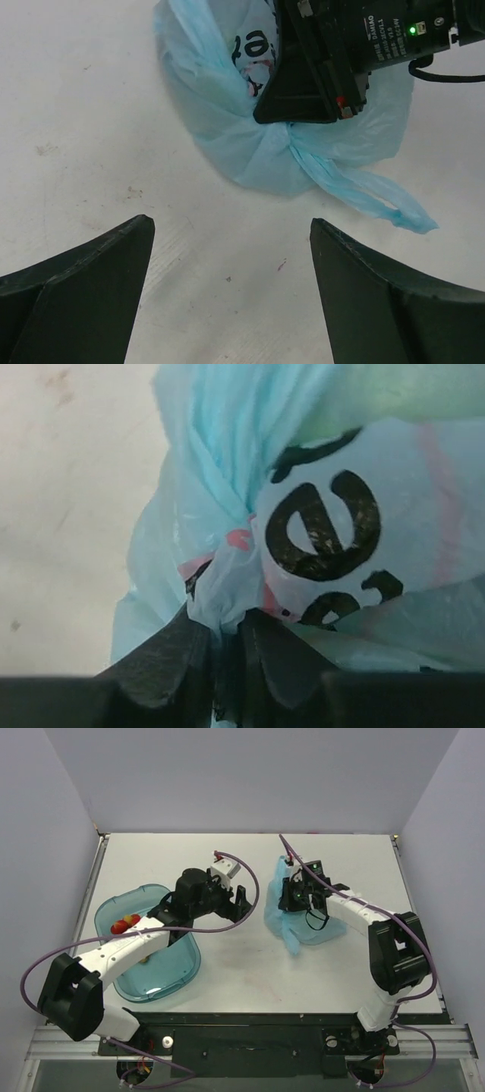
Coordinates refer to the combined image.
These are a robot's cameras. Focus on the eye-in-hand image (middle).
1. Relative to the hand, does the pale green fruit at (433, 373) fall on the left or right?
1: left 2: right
2
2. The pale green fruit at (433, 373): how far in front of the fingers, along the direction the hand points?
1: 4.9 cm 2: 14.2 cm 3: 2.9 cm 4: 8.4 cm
4
